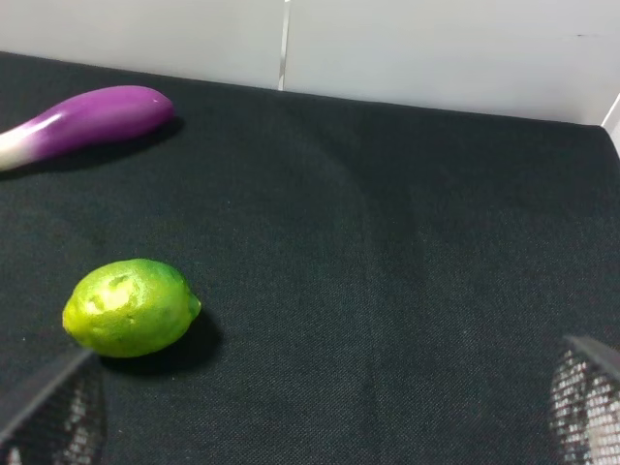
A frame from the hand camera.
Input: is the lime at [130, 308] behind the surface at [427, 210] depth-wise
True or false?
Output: False.
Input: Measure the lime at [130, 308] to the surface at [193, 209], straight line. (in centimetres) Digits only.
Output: 15
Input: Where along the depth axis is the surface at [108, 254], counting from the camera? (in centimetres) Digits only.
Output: 43
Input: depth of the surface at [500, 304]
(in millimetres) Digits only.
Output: 427
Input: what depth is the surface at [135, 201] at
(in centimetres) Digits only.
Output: 47
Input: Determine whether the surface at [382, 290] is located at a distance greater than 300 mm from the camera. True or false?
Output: True.
